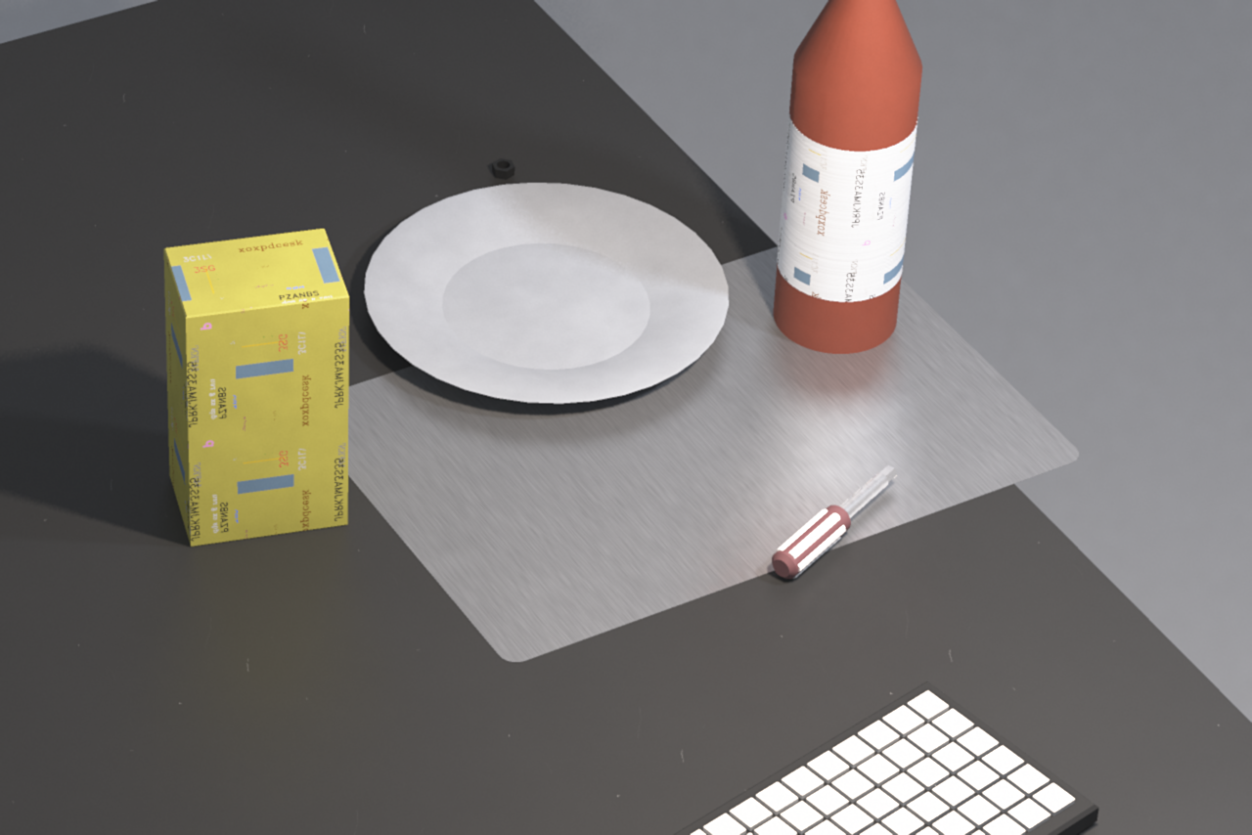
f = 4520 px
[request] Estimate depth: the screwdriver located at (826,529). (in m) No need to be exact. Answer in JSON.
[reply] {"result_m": 2.6}
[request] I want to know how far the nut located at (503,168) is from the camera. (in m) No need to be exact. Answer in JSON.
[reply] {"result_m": 2.9}
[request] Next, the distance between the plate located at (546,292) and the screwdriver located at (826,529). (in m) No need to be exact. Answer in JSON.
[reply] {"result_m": 0.3}
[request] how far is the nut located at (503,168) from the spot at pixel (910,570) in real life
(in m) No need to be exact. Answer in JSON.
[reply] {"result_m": 0.4}
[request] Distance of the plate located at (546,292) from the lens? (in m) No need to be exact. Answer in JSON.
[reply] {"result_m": 2.8}
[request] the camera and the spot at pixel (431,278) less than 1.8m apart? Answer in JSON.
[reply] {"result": false}
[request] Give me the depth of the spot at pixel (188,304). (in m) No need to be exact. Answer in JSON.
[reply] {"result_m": 2.5}
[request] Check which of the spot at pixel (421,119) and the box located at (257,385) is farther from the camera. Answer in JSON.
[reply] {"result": "spot at pixel (421,119)"}
